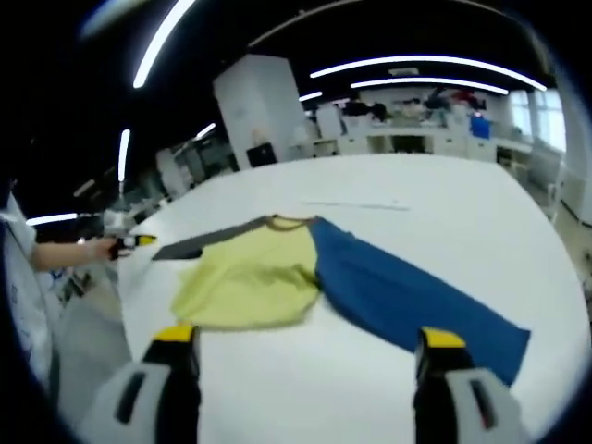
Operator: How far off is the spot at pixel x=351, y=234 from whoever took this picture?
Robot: around 0.357 metres
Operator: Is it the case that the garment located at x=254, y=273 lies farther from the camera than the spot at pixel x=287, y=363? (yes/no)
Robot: yes
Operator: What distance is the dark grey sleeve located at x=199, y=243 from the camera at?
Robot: around 0.508 metres
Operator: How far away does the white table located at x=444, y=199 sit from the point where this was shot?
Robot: around 0.387 metres
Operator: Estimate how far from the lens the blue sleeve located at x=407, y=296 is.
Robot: around 0.214 metres
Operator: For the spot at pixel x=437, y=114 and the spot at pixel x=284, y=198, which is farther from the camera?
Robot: the spot at pixel x=437, y=114
